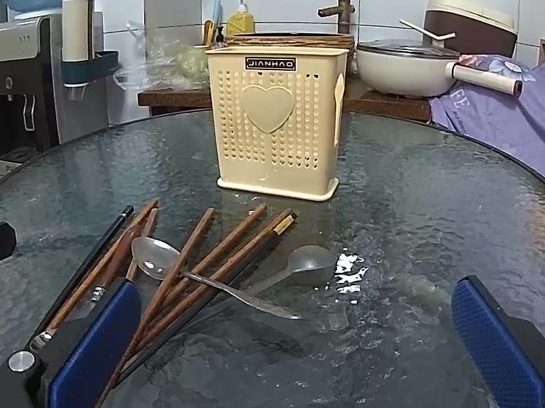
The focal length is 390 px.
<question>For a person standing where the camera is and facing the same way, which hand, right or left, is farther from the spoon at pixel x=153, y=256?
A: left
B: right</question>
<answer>B</answer>
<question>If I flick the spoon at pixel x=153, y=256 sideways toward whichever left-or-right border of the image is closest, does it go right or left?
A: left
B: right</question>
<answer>A</answer>
